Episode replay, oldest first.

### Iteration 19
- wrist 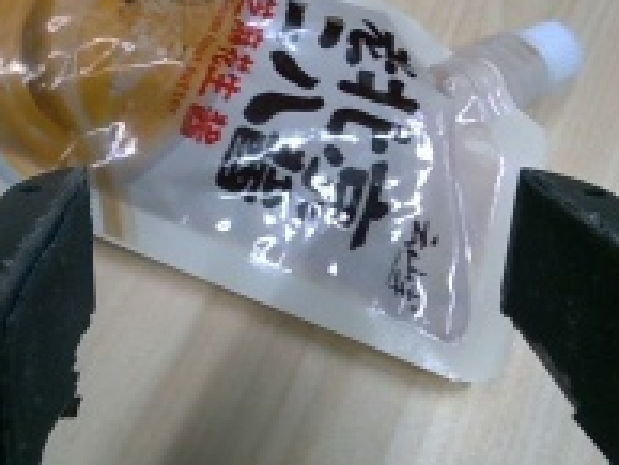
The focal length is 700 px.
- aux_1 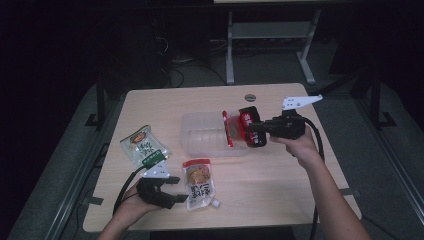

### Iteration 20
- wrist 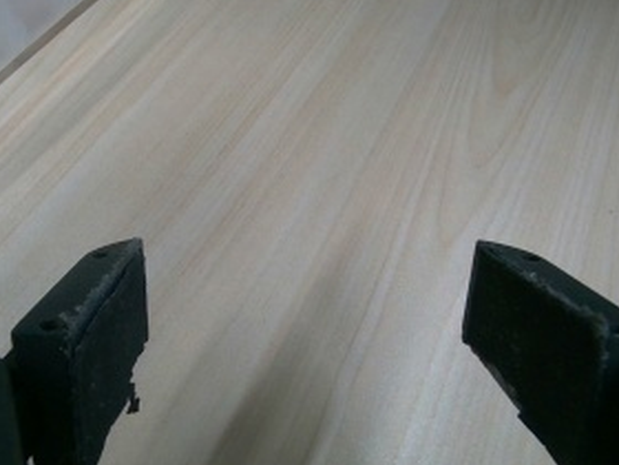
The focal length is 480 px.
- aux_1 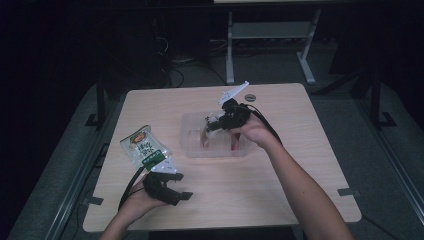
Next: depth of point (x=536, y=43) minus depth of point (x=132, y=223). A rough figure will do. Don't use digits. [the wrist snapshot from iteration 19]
Thirty-two millimetres.
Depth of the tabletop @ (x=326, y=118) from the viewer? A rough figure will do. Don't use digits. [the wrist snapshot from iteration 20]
One hundred eighty-three millimetres.

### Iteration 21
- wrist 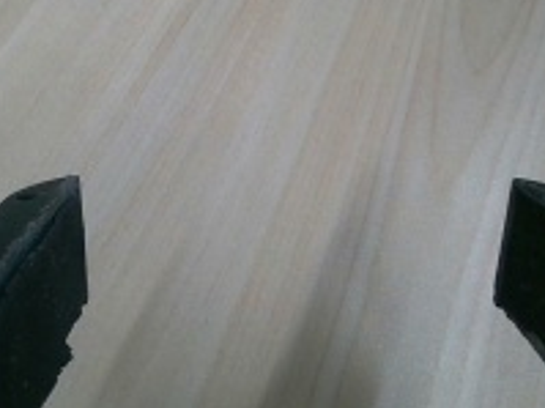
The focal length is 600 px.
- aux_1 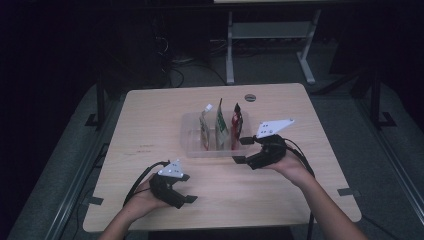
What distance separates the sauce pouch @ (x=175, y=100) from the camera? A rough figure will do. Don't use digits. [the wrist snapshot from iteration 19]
One hundred forty-four millimetres.
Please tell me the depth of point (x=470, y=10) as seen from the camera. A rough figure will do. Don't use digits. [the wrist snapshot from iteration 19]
Two hundred millimetres.
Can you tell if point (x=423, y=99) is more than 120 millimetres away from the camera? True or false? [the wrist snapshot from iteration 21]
True.
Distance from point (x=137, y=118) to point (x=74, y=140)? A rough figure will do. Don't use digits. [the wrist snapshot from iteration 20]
Twenty-three millimetres.
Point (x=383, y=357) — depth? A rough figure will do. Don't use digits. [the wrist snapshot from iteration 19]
One hundred fifty-four millimetres.
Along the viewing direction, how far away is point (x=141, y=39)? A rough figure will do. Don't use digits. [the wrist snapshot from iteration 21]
One hundred fifty-seven millimetres.
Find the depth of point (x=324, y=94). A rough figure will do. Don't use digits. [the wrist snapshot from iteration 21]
One hundred fifty-nine millimetres.
